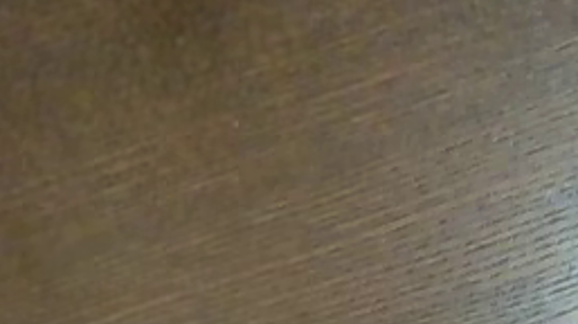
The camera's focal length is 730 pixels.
Query: What's the distance from my viewpoint to the surface at x=70, y=187?
[1] 33.4 centimetres
[2] 18.7 centimetres
Result: [2] 18.7 centimetres
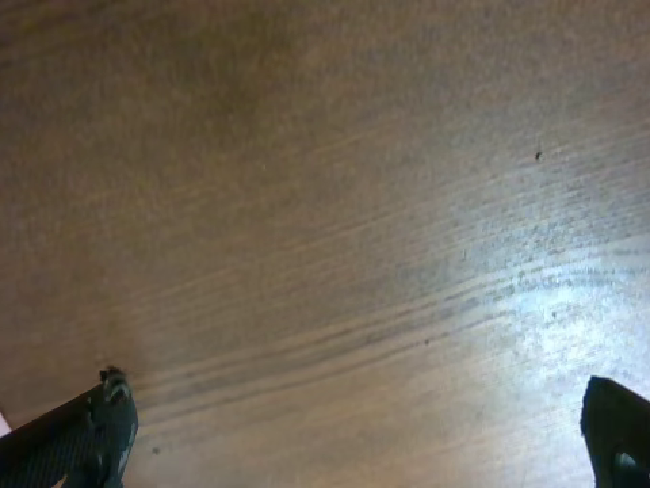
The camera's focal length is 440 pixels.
Query: What's the distance from my viewpoint to the surface at x=228, y=342?
[1] 36.4 centimetres
[2] 63.8 centimetres
[3] 20.7 centimetres
Result: [3] 20.7 centimetres
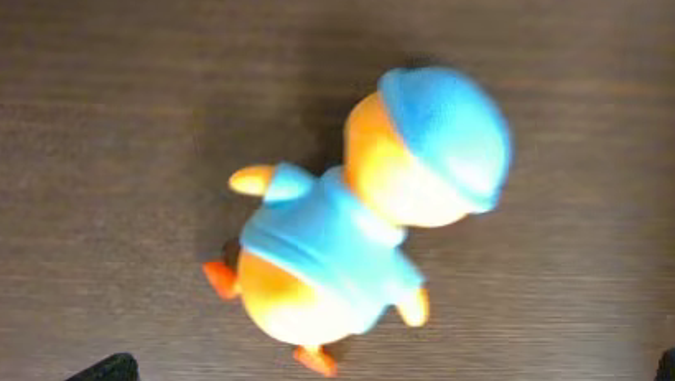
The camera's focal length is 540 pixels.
Query: What's the distance from my viewpoint to the surface at x=74, y=22?
[1] 22.8 centimetres
[2] 12.2 centimetres
Result: [1] 22.8 centimetres
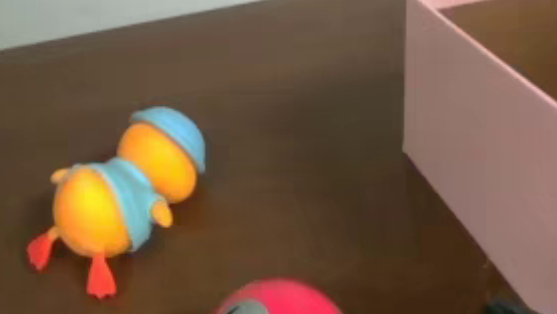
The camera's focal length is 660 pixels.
Query: What's the distance from my viewpoint to the surface at x=280, y=208?
[1] 70.3 centimetres
[2] 130.4 centimetres
[3] 241.9 centimetres
[4] 37.9 centimetres
Result: [4] 37.9 centimetres
